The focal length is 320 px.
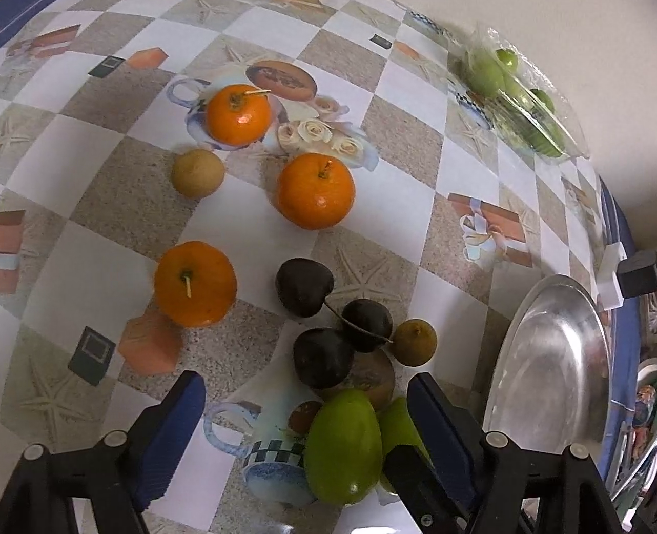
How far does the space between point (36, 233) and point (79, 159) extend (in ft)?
0.166

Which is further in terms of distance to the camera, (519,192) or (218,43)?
(519,192)

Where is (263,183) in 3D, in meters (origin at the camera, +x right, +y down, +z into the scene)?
(-0.036, -0.047, 0.170)

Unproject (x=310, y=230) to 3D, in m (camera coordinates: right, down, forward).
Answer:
(-0.010, -0.020, 0.173)

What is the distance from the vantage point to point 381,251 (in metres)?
0.185

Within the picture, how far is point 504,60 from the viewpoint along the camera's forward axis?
11.46 inches

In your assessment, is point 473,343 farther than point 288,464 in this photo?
Yes

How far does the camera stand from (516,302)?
0.219 meters

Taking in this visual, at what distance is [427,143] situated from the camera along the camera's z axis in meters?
0.225

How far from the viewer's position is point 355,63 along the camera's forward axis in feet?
0.744

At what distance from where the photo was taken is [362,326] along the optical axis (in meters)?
0.149

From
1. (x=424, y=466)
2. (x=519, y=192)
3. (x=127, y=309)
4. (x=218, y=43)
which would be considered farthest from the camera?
(x=519, y=192)

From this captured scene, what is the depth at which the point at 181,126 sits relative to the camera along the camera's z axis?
0.163 metres

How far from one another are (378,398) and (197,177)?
0.489 feet

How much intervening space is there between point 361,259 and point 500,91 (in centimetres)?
26.7

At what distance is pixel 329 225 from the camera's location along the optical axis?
0.159m

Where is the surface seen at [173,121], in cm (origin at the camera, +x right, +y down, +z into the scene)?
(-9.2, -9.1, 16.2)

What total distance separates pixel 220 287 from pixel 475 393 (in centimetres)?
17.4

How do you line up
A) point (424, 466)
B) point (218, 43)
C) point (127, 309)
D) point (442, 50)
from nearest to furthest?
point (424, 466) → point (127, 309) → point (218, 43) → point (442, 50)

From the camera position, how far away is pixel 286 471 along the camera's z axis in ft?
0.435

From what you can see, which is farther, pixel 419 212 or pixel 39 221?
pixel 419 212

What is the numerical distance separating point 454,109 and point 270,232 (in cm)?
22.0

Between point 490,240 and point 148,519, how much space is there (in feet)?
0.946
